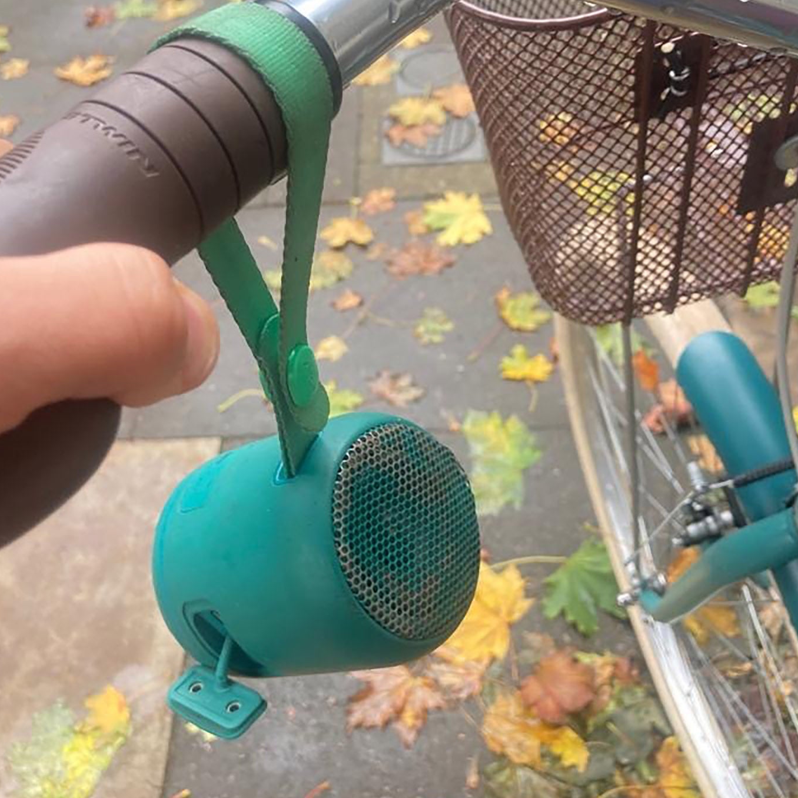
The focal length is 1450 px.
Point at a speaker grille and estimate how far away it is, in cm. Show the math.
Position in the image: (406, 531)
Opposite edges: (387, 422), (428, 637)
Span in the image = sqrt((428 - 387)^2 + (637 - 422)^2) = 219 px
True span: about 5.4 cm
Depth = focal length * true span / span in the image = 1450 * 5.4 / 219 = 35.8 cm
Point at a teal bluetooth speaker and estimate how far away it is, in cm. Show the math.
Position in the image: (313, 560)
Opposite edges: (173, 635), (468, 483)
Span in the image = sqrt((468 - 173)^2 + (635 - 483)^2) = 332 px
True span: about 8.2 cm
Depth = focal length * true span / span in the image = 1450 * 8.2 / 332 = 35.8 cm
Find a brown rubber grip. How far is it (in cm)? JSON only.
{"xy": [57, 203], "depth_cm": 25.5}
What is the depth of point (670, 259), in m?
0.45
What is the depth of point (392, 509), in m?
0.36
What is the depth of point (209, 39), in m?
0.28
